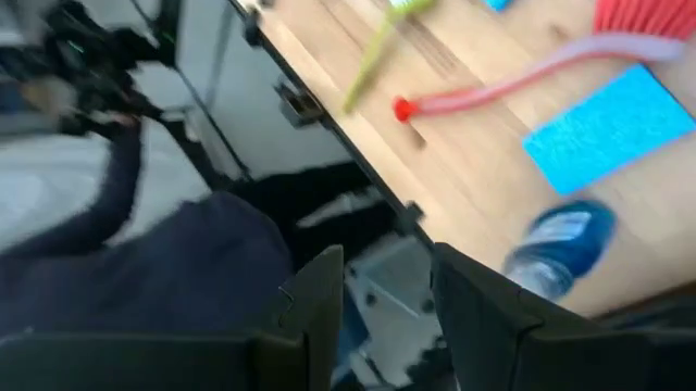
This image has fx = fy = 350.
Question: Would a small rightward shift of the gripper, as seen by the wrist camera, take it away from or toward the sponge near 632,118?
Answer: toward

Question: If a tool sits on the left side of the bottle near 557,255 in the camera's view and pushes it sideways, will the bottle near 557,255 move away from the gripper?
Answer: yes

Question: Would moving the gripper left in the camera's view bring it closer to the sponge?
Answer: no

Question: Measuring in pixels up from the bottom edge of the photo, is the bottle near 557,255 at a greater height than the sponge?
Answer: no

